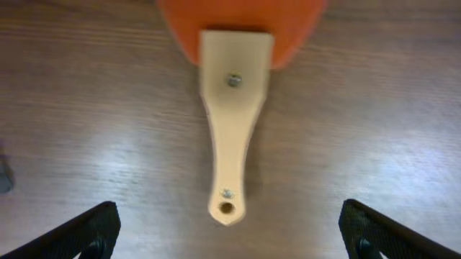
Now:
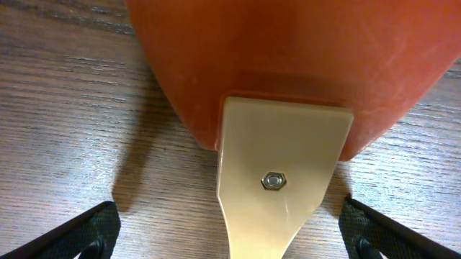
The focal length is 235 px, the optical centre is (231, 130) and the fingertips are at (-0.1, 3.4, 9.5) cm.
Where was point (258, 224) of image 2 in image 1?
[229, 111]
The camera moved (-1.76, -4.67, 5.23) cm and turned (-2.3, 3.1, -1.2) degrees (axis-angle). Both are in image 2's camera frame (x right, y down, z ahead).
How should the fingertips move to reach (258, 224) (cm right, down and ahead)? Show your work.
Match in image 1: (229, 111)
Lens distortion: small
Corrected for the turn = (229, 111) rotated by (2.3, -3.1, 1.2) degrees = (217, 101)
Parallax in y = 101 - 224 = -123 px
Pixels from centre = 101 - 130 = -29 px
Depth = (focal length * move down - pixels from centre * move ahead) / parallax = (235 * (-4.67) - (-29) * 5.23) / (-123) = (-1097.45 - (-151.67)) / (-123) = -945.78 / (-123) = 7.7 cm
Right of the camera = (x - centre x) * depth / focal length = (258 - 231) * 7.7 / 235 = 0.9 cm
Down from the camera = (y - centre y) * depth / focal length = (224 - 130) * 7.7 / 235 = 3.1 cm
Offset = (right, down, depth) - fingertips = (0.9, 3.1, 7.7) - (-0.1, 3.4, 9.5) = (1.0, -0.3, -1.8) cm
If I closed now, would that point be between the fingertips? maybe
